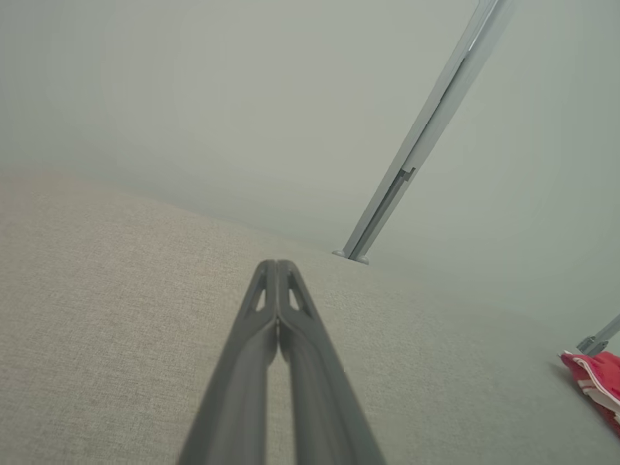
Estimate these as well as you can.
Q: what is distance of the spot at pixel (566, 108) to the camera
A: 77.1 cm.
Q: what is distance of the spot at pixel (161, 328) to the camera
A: 25.3 cm.
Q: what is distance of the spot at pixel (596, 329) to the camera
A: 115.9 cm.
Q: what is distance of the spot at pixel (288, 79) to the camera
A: 65.1 cm.
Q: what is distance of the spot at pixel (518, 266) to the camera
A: 97.2 cm.
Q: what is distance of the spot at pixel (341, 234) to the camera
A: 84.1 cm.
